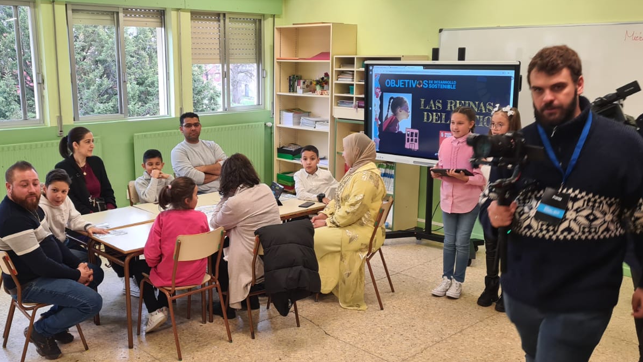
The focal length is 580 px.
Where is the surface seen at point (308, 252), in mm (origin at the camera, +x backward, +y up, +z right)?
(-3693, -453, -84)

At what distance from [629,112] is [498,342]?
2386 mm

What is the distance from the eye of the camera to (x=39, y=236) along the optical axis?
3261 mm

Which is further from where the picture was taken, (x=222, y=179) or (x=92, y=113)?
(x=92, y=113)

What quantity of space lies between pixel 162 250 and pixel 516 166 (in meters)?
2.20

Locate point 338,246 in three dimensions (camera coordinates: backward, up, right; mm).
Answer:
(-4074, -457, 114)

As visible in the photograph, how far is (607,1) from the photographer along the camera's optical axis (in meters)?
4.97

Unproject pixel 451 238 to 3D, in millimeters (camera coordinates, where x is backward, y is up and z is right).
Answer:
(-4457, -429, 971)

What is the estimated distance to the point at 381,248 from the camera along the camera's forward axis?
551 cm

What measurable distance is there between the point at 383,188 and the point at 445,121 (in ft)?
4.74

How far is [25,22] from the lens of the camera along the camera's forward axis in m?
5.55

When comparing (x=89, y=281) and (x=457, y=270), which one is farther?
(x=457, y=270)

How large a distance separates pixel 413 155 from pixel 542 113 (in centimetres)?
362

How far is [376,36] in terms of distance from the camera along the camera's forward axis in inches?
260

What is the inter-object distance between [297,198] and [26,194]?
2.23 meters

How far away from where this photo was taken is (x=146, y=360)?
11.2 feet

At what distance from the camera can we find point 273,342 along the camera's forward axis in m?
3.70

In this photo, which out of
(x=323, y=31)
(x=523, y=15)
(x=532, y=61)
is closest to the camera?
(x=532, y=61)

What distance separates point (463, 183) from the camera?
4.30m

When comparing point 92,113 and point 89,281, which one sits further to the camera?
point 92,113

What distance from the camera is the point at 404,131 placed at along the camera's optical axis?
560 centimetres

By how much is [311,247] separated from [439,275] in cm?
169

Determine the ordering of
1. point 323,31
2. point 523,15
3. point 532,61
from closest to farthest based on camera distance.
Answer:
point 532,61, point 523,15, point 323,31
